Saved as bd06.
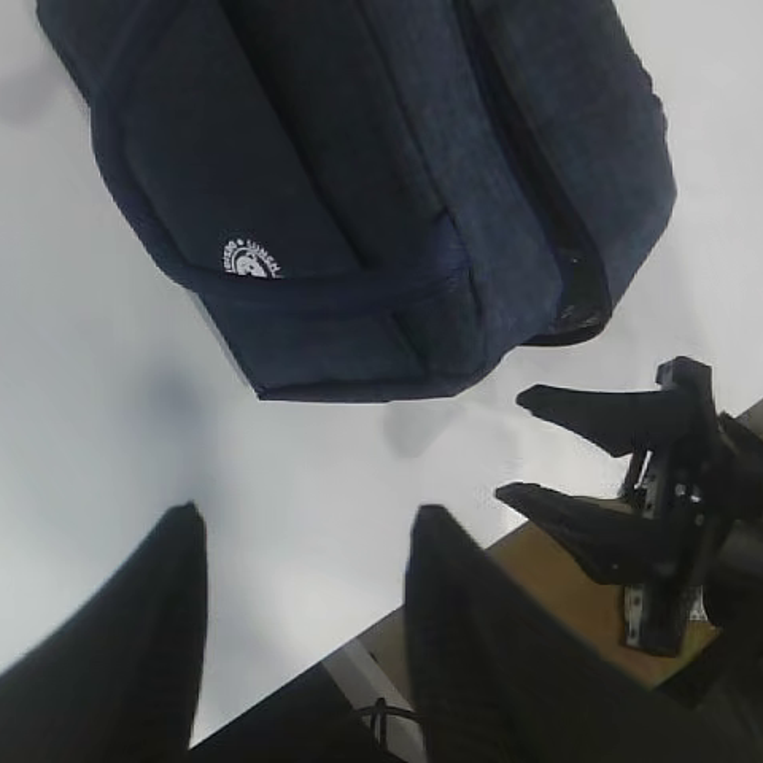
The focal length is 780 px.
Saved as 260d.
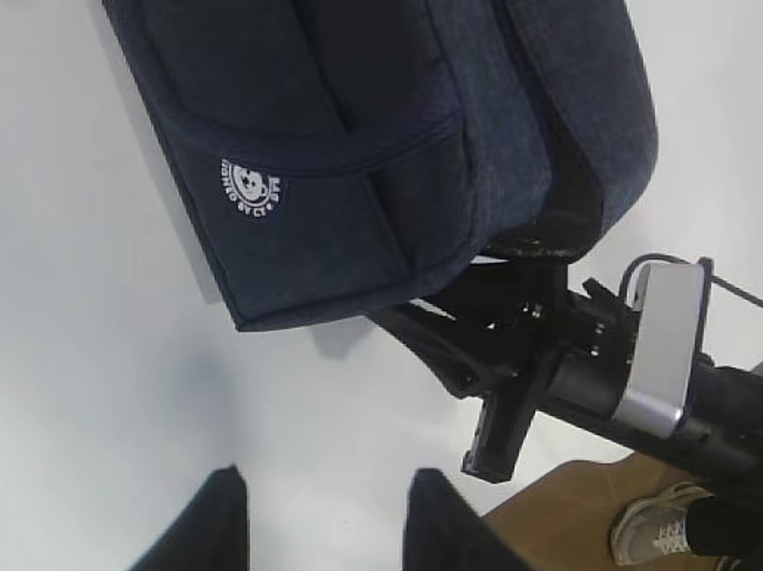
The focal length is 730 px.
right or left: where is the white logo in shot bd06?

left

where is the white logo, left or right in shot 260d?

left

